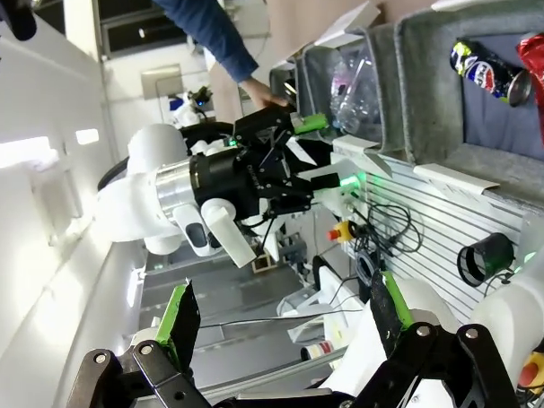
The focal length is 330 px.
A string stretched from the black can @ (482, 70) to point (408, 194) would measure 55.3 centimeters.
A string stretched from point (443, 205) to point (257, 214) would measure 53.9 centimeters.
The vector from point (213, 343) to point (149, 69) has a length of 453.6 centimeters.
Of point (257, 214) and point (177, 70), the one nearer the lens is point (257, 214).
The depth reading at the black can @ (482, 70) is 32.7 centimeters.
